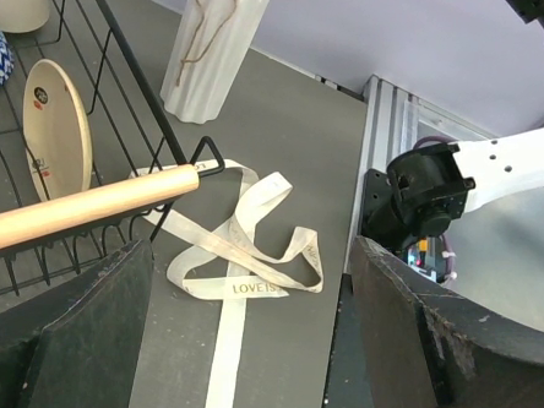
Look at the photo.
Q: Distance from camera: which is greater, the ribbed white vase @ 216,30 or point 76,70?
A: point 76,70
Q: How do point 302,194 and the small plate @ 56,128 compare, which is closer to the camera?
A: small plate @ 56,128
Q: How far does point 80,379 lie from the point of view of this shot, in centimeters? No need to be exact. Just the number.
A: 9
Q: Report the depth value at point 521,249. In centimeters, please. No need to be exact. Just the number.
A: 73
